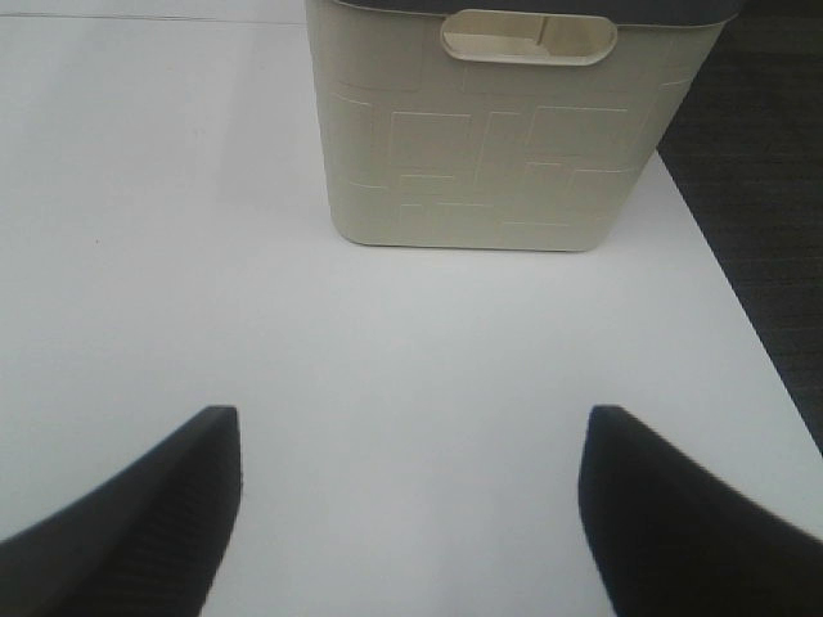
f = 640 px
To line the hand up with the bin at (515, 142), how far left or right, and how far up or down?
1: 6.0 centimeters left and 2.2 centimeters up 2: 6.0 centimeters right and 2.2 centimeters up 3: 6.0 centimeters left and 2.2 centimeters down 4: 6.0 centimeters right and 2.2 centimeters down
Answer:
2
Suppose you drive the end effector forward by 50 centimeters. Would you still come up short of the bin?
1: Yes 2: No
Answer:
2
